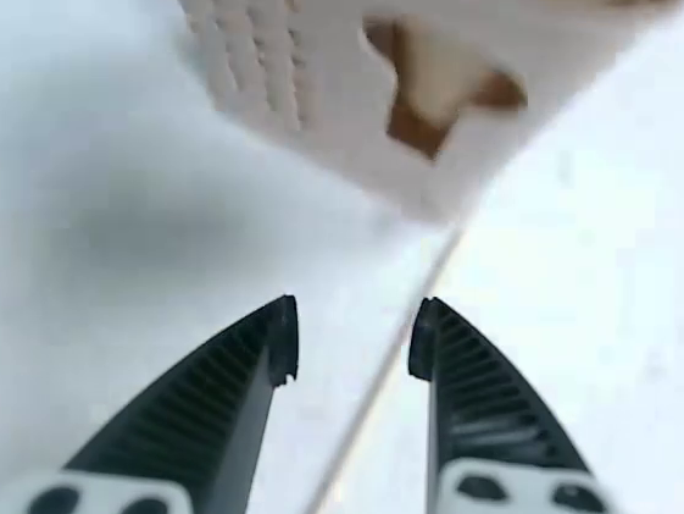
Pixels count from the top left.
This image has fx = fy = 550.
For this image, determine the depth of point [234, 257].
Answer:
~25.4 cm
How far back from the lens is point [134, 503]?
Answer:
~7.3 cm
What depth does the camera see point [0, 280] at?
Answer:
~24.6 cm
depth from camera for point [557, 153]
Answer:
~27.7 cm
